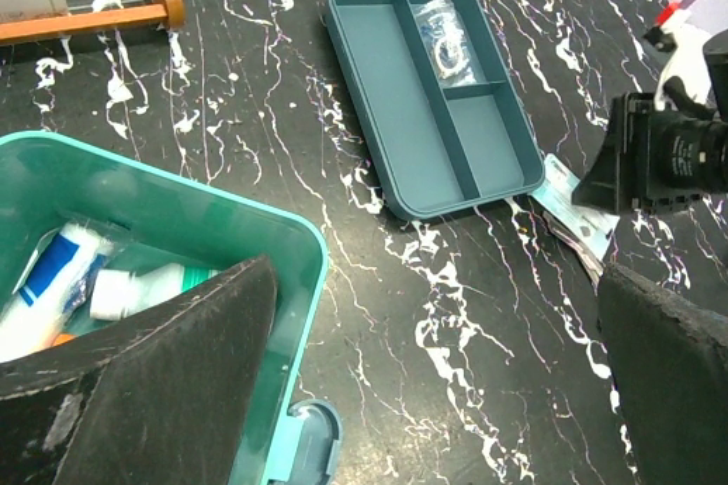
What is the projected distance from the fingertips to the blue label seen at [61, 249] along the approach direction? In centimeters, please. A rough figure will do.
Along the tool axis, the blue label seen at [61, 249] sits beyond the tool tip by 9 centimeters.

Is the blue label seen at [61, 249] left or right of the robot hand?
Relative to the gripper, the blue label seen at [61, 249] is on the left.

